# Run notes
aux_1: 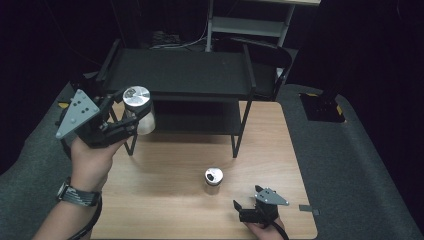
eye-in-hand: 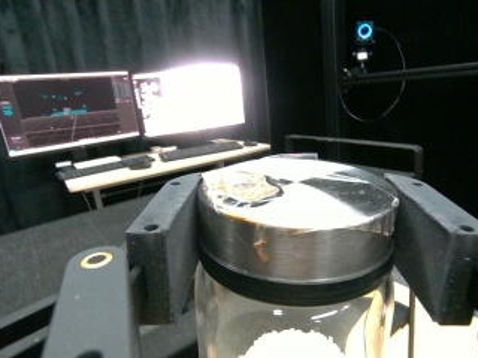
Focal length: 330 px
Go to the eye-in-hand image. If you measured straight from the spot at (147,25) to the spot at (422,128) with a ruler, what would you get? roughly 6.4 ft
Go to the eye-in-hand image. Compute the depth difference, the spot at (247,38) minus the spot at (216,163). roughly 2.1 ft
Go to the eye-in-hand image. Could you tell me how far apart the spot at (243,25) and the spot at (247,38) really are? roughly 0.3 ft
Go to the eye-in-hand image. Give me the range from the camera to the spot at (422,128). roughly 4.1 ft
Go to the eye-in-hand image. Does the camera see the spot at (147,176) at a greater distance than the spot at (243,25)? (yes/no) no
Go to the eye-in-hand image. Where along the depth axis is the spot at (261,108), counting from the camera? roughly 8.5 ft
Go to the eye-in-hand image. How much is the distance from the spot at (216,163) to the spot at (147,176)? roughly 1.3 ft
